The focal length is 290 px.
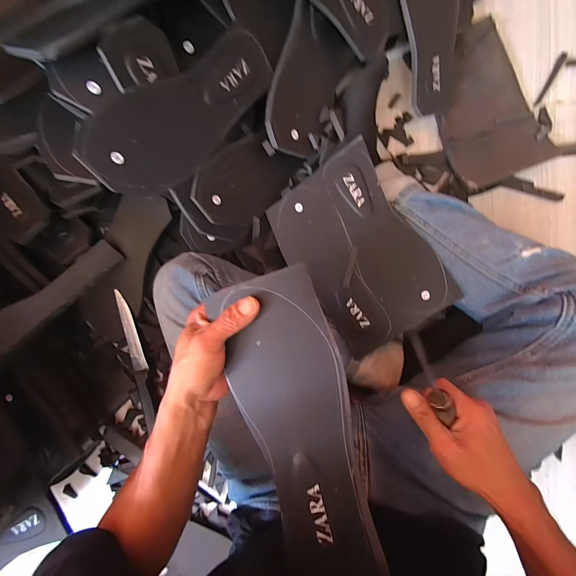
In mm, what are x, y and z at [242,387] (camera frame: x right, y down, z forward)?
(-42, 93, 267)

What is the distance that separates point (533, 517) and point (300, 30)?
0.591 meters

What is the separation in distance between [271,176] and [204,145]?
4.08 inches

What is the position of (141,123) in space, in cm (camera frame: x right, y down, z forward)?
(-16.0, -18.0, 31.5)

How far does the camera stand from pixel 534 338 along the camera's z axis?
1.110 ft

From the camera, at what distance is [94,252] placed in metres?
0.429

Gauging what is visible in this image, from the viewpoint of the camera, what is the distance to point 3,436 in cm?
38.8

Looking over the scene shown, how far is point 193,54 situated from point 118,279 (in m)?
0.337

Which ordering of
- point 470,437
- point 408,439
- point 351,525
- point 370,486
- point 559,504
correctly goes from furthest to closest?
1. point 559,504
2. point 408,439
3. point 370,486
4. point 470,437
5. point 351,525

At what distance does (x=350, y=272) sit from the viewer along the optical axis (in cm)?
42.1

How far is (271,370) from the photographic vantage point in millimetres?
265

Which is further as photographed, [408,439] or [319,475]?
[408,439]

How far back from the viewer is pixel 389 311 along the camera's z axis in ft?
1.361

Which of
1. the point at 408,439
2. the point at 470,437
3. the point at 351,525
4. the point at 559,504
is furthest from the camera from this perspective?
the point at 559,504

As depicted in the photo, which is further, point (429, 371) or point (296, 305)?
point (429, 371)

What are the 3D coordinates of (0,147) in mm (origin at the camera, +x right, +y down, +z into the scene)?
(-354, -172, 354)

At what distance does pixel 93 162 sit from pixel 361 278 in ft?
1.159

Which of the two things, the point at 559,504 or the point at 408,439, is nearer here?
the point at 408,439

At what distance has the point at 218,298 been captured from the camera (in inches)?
10.66

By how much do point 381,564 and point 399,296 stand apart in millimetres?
289

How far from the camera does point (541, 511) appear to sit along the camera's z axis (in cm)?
25.8

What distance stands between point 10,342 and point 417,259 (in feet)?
1.866

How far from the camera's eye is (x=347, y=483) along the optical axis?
24.0cm
